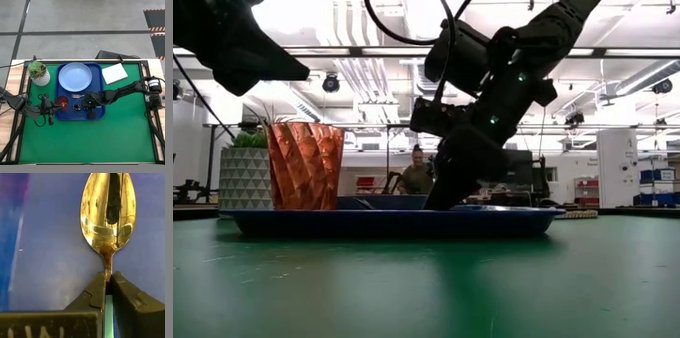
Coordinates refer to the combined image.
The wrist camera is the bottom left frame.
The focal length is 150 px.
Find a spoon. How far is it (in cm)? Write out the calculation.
Location: (108, 210)
Endpoints: (81, 225), (133, 228)
Size in pixels = √((133 - 81)² + (228 - 225)²) = 52 px
Physical size ≈ 3.8 cm
Depth = focal length · physical size / size in pixels = 150 · 3.8 / 52 = 11.0 cm
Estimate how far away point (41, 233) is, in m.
0.117
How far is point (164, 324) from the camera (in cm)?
3.7
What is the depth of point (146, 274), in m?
0.111
